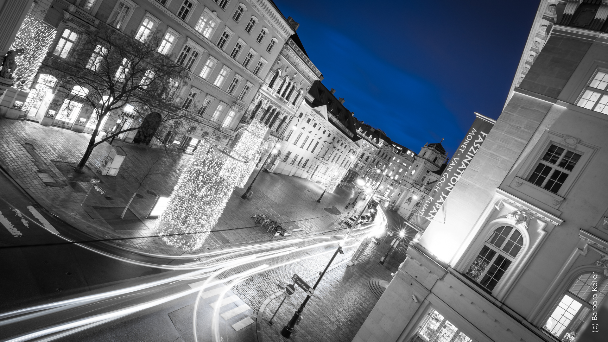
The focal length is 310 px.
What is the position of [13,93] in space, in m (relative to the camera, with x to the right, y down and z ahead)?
(-19.93, -5.33, 21.00)

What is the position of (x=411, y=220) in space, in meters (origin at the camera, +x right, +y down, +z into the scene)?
(4.94, 2.27, 14.05)

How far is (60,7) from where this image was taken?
20703 millimetres

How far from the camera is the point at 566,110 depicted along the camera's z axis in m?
11.1

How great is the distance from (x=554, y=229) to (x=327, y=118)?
49497 millimetres

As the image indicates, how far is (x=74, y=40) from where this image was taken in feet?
72.4

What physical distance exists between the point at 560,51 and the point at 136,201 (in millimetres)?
22369

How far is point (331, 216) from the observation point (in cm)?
4016

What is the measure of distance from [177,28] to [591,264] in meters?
31.4

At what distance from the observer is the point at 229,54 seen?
33.3 m

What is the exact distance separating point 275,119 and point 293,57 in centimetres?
916

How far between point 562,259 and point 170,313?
1412cm

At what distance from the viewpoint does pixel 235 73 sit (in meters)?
35.5

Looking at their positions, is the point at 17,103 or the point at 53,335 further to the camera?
the point at 17,103

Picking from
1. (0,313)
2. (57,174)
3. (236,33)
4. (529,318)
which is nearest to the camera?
(0,313)

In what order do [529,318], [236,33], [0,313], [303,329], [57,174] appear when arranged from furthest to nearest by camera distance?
1. [236,33]
2. [57,174]
3. [303,329]
4. [529,318]
5. [0,313]

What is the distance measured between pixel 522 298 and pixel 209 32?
104 feet

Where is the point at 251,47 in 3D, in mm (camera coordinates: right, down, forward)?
(-6098, -14266, 35438)

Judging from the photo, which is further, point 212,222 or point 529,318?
point 212,222

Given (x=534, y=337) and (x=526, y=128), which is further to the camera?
(x=526, y=128)

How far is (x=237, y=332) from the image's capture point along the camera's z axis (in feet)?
41.1

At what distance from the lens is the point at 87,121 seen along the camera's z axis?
85.8 feet

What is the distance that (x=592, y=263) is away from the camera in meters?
9.64
